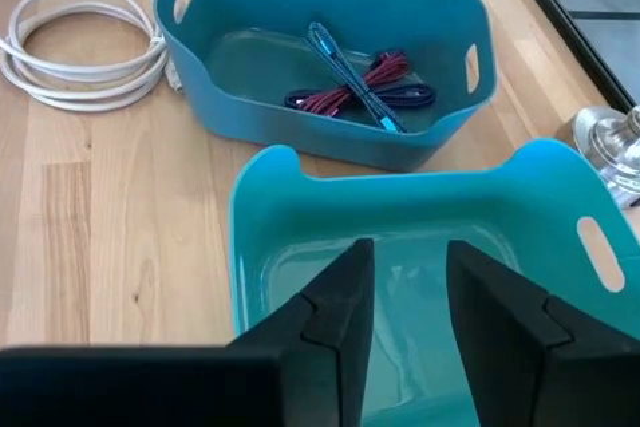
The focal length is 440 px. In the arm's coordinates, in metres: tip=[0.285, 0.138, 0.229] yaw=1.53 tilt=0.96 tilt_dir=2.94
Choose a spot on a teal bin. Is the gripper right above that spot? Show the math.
Teal bin: at (388, 6)
Spot straight below the gripper: (311, 394)
Gap right in the picture ~ 0.045 m
Gap up in the picture ~ 0.366 m
Picture right, in the arm's axes = (cos(yaw), sin(yaw)) = (cos(1.53), sin(1.53)) = (0.041, 0.999)
Picture up, in the arm's axes = (-sin(yaw), cos(yaw)) = (-0.999, 0.041)
Move = gap right * picture right + gap up * picture up = 0.045 * (0.041, 0.999) + 0.366 * (-0.999, 0.041) = (-0.364, 0.060) m
New position = tip + move = (0.285, 0.138) + (-0.364, 0.060) = (-0.079, 0.198) m
Length of the move = sqrt((-0.364)**2 + 0.060**2) = 0.369 m
Lined up (within 0.02 m)? 0.369 >= 0.02, so no
